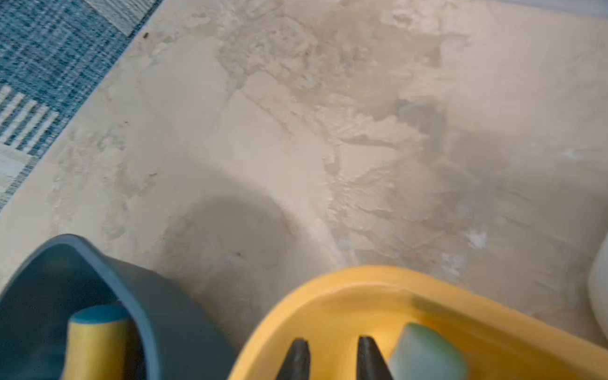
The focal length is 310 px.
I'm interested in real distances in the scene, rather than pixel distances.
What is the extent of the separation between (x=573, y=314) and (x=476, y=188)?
6.1 centimetres

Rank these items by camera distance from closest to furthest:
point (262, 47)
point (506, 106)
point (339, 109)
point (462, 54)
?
point (506, 106) < point (462, 54) < point (339, 109) < point (262, 47)

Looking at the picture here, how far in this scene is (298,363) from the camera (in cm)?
8.3

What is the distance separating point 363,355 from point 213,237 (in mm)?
165

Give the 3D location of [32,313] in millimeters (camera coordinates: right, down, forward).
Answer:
(-167, 71, 213)

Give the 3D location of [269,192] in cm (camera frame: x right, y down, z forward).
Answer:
(-2.2, 0.1, 21.9)

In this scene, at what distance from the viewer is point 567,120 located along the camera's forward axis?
0.14m

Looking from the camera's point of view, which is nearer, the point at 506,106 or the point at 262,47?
the point at 506,106

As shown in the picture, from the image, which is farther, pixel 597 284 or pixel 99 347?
pixel 99 347

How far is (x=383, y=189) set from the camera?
0.579 ft

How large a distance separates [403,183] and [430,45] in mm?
91

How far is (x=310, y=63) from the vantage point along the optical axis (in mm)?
247

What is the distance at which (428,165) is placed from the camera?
0.551ft

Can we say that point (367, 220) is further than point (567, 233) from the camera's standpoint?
Yes

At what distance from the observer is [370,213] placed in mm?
175

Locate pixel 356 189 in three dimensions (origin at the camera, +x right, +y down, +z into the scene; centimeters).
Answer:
(3.2, 0.0, 18.6)

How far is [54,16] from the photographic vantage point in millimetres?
436

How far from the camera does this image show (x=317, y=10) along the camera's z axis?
10.51 inches

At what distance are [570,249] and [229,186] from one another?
205mm

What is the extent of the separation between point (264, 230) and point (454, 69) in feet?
0.49

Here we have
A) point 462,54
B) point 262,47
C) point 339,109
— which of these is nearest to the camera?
point 462,54

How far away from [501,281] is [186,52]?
355mm

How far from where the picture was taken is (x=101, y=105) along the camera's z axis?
41.2cm
